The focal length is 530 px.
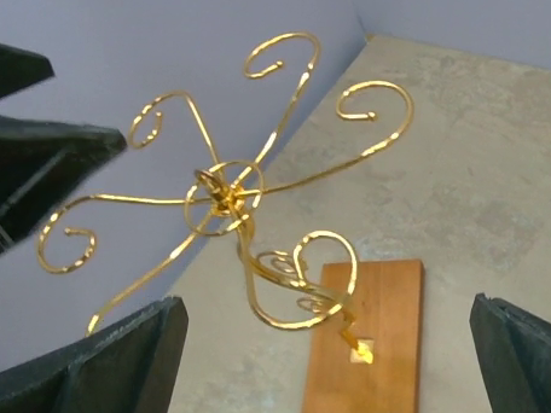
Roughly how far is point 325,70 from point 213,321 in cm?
42.7

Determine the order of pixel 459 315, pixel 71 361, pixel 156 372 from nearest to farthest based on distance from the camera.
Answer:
1. pixel 71 361
2. pixel 156 372
3. pixel 459 315

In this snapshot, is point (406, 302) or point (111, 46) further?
point (111, 46)

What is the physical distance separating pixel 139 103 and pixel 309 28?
0.294 meters

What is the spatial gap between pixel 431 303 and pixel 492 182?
0.552ft

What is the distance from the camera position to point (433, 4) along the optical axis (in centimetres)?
71.4

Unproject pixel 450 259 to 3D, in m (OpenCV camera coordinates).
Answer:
(0.200, 0.060, 0.583)

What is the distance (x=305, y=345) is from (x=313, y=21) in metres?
0.481

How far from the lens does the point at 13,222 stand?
0.269 meters

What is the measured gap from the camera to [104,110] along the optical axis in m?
0.632

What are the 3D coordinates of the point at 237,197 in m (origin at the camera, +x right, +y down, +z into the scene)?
(-0.023, -0.006, 0.336)

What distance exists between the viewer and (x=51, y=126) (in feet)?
0.878

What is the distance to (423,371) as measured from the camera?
53.1 cm

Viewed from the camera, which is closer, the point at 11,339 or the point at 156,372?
the point at 156,372

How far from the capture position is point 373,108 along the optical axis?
761 millimetres

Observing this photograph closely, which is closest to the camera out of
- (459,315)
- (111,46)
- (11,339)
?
(459,315)

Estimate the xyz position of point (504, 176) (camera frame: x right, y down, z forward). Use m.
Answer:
(0.277, -0.036, 0.606)

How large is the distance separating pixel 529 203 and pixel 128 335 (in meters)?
0.566

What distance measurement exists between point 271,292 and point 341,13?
45.7cm

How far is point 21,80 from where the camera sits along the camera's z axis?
338 millimetres

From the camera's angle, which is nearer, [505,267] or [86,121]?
[505,267]

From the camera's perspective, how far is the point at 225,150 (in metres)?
0.766

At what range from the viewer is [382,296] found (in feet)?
1.885
